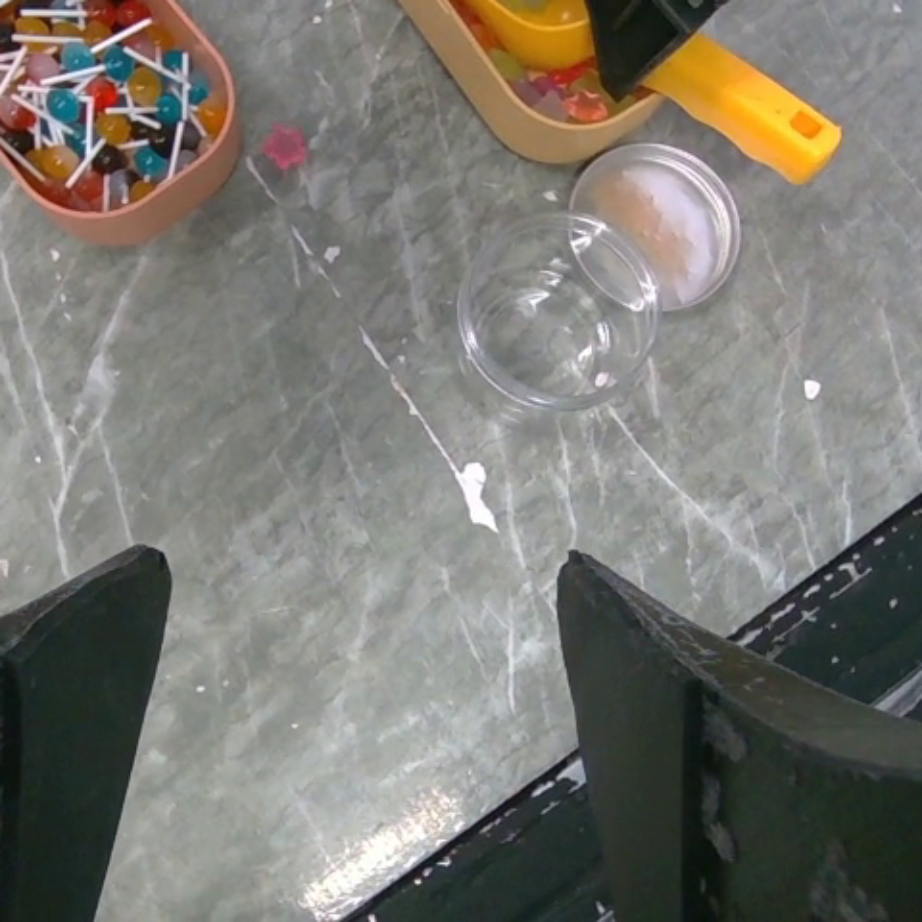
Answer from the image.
- In gripper-forward terms, how far away is the yellow-orange scoop from the tips?
- 264 millimeters along the approach axis.
